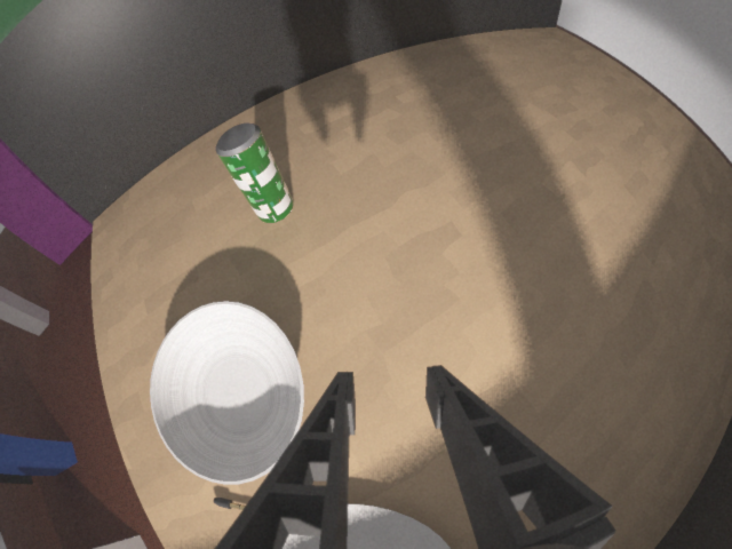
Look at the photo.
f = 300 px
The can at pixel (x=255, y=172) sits twenty-nine centimetres from the camera.
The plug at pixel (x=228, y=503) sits twenty-three centimetres from the camera.
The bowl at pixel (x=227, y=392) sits twenty-nine centimetres from the camera.
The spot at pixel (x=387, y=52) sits fifty-eight centimetres from the camera.
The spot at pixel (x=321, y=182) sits forty centimetres from the camera.
